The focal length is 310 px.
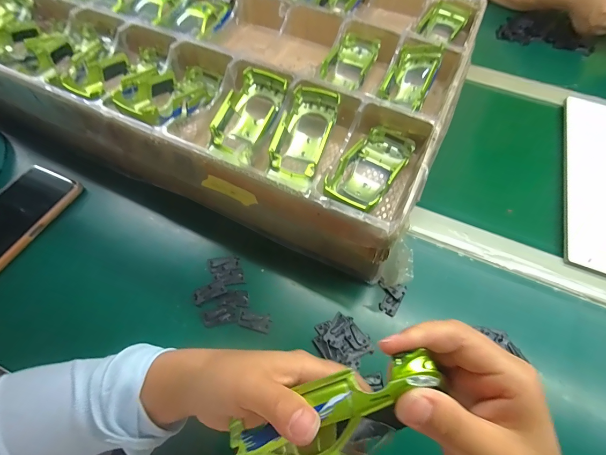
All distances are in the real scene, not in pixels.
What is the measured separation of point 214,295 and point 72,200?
21.7 cm

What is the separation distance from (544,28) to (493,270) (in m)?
0.577

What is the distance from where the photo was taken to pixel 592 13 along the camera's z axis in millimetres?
536

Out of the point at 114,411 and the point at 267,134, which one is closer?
the point at 114,411

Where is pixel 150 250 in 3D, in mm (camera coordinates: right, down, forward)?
(-174, 26, 360)

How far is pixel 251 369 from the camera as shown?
183 millimetres

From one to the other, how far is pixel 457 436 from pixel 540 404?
0.140ft

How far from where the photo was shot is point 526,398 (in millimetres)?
144

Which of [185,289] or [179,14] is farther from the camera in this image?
[179,14]

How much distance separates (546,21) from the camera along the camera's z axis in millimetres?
623

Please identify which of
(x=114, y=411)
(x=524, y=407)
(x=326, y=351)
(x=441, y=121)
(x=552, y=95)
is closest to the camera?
(x=524, y=407)

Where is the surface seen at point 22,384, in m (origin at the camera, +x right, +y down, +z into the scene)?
(-0.207, 0.116, 0.232)

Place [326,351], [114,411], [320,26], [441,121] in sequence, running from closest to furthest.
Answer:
[114,411] < [326,351] < [441,121] < [320,26]

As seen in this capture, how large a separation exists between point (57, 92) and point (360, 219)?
0.340m

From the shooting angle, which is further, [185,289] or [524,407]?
[185,289]

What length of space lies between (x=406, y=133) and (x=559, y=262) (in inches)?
9.07

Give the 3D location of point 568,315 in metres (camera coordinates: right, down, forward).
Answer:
(0.281, 0.093, 0.332)

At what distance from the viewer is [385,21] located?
0.532 meters

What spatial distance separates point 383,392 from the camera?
15.1 cm

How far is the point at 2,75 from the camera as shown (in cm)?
33.2

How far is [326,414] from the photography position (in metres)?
0.160

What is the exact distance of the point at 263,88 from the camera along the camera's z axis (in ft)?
1.223
